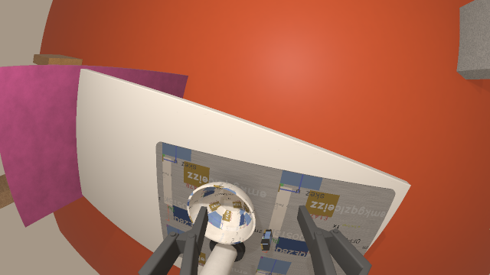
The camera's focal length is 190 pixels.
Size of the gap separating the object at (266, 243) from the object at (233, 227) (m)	0.04
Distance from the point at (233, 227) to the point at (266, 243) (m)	0.08
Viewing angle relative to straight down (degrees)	19
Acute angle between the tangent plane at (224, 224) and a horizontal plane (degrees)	59
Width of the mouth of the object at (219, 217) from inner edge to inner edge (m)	0.13
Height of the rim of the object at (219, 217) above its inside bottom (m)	0.07
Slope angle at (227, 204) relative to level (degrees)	1
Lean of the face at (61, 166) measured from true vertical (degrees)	0
